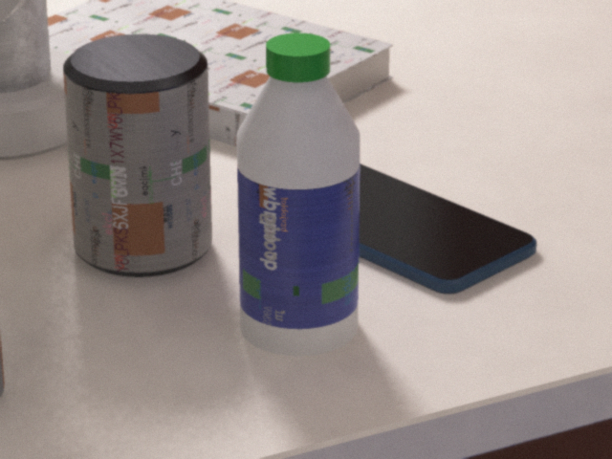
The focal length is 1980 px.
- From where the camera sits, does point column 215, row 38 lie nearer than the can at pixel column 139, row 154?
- nope
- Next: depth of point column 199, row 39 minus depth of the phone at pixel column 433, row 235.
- 218 millimeters
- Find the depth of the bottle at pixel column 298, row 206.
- 924 millimeters
